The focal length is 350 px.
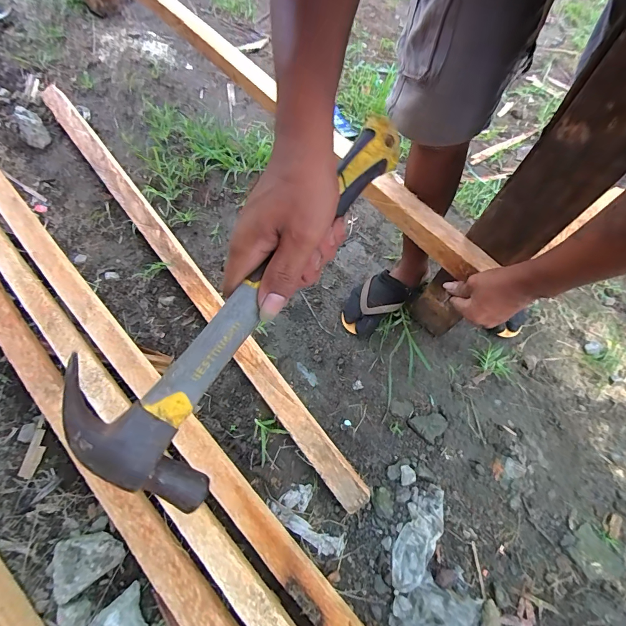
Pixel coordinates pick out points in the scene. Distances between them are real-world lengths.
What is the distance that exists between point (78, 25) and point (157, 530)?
1.64m

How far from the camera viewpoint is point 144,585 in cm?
57.7

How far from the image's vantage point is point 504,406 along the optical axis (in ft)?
2.40

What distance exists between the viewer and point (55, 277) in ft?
2.37

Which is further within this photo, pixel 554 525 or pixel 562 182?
pixel 554 525

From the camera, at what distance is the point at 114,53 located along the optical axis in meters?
1.19

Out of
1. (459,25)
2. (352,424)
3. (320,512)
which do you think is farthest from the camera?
(352,424)

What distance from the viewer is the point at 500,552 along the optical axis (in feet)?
2.03

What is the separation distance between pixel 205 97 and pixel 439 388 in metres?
1.13

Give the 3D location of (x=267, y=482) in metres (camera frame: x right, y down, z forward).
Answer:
(-0.086, 0.318, 0.652)

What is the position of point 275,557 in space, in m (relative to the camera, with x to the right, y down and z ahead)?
(-0.059, 0.381, 0.541)

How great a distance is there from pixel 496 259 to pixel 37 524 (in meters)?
0.89

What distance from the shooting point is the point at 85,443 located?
0.646ft

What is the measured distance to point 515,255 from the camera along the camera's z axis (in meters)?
0.51

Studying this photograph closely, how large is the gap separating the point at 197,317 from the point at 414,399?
512 mm

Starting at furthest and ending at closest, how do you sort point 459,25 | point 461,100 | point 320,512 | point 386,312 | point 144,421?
point 386,312, point 320,512, point 461,100, point 459,25, point 144,421

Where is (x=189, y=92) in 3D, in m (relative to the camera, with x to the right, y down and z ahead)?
(-0.403, -0.717, 1.132)

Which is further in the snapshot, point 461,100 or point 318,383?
point 318,383

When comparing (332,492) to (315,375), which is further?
(315,375)

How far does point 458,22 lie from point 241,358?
2.017 ft

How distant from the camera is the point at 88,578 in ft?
1.82

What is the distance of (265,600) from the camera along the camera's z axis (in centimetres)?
52.3

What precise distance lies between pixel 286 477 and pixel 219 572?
175 mm
